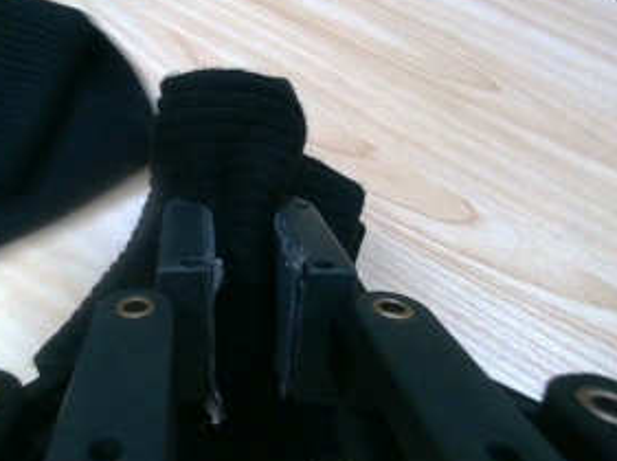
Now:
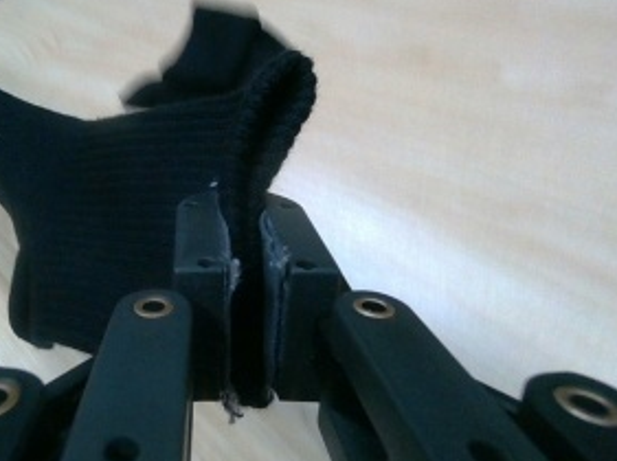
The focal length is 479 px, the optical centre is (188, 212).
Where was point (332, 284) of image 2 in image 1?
on the gripper
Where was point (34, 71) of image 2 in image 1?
out of view
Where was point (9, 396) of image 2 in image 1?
on the gripper
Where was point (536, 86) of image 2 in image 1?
[531, 220]
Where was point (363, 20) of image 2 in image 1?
[273, 16]
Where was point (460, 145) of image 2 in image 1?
hidden
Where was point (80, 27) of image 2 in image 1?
out of view
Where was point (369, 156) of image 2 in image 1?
hidden
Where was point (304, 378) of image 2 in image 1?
on the gripper
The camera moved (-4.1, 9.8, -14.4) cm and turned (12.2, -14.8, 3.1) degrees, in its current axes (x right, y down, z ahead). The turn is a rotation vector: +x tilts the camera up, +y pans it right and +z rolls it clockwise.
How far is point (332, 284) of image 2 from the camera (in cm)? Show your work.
Match in image 1: it moves with the camera, so can't triangulate
Depth ≈ 7.5 cm
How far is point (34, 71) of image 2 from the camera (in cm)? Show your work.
Match in image 1: out of view, so can't triangulate
Depth ≈ 43.3 cm
